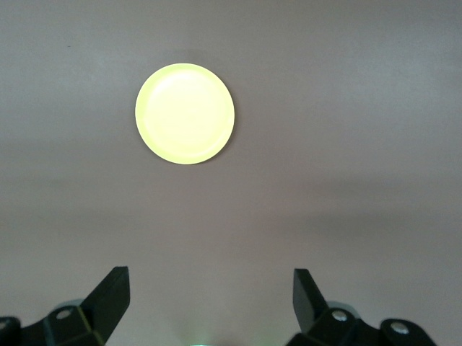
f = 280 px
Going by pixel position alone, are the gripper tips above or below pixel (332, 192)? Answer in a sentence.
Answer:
In the 2D image, the gripper tips are below pixel (332, 192).
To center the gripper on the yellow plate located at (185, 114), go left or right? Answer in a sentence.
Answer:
Relative to the gripper, the yellow plate located at (185, 114) is on the left.
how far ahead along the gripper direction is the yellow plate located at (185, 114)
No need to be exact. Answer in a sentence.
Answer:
The gripper's remaining advance to be level with the yellow plate located at (185, 114) is 386 mm.
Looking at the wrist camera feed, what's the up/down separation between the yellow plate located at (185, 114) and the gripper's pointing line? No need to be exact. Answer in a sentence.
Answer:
In the eye-in-hand camera, the up/down gap between the gripper's aim and the yellow plate located at (185, 114) is 130 mm up.
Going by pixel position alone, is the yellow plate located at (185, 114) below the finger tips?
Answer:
No.
